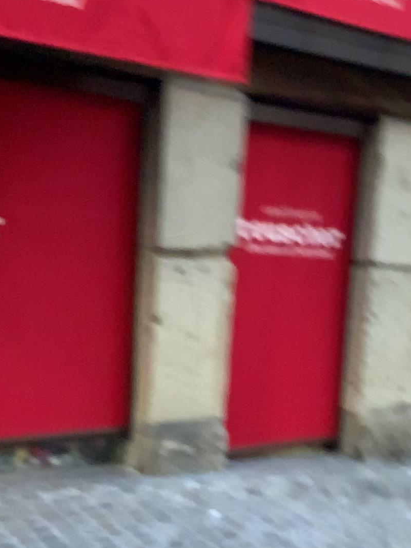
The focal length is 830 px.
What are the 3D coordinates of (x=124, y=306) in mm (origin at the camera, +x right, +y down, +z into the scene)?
(-449, 184, 4663)

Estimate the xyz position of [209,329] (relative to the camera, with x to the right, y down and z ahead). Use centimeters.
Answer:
(2, 33, 488)

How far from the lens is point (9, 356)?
4373mm

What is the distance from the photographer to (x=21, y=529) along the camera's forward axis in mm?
3579

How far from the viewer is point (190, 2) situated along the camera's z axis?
3.72 m

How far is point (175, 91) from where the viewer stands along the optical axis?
458 centimetres

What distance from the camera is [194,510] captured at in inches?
160

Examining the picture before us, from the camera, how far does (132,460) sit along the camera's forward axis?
459 cm

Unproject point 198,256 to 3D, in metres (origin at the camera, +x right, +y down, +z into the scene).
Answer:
(-0.04, -0.10, 4.76)

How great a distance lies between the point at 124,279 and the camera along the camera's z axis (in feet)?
15.3

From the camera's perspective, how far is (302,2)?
4.77 m

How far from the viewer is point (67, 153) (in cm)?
449
